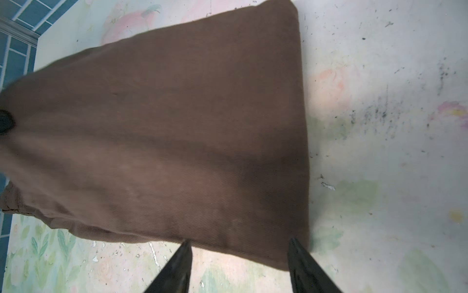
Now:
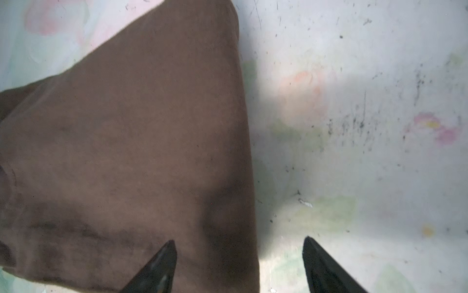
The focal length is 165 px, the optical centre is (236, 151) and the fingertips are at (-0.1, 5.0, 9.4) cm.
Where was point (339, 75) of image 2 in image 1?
[362, 71]
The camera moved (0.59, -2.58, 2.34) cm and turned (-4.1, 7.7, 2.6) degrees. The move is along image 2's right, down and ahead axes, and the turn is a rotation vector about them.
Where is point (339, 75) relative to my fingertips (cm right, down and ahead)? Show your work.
Same point in image 1: (362, 71)
Lens distortion: small
Without the rotation = (362, 71) rotated by (4.1, -7.7, -2.6) degrees = (330, 59)
Disparity in y = 59 - 75 = -16 px
Pixels from centre = 59 - 151 = -92 px
Depth = (focal length × move down - pixels from centre × move ahead) / disparity = (165 × (-2.58) - (-92) × 2.34) / (-16) = (-425.7 - (-215.28)) / (-16) = -210.42 / (-16) = 13.2 cm
Right of the camera ≈ 8.3 cm
Down from the camera ≈ -5.7 cm
From the fingertips = (right, down, depth) - fingertips = (8.3, -5.7, 13.2) - (-0.1, 5.0, 9.4) = (8.4, -10.7, 3.8) cm
Between the fingers? no
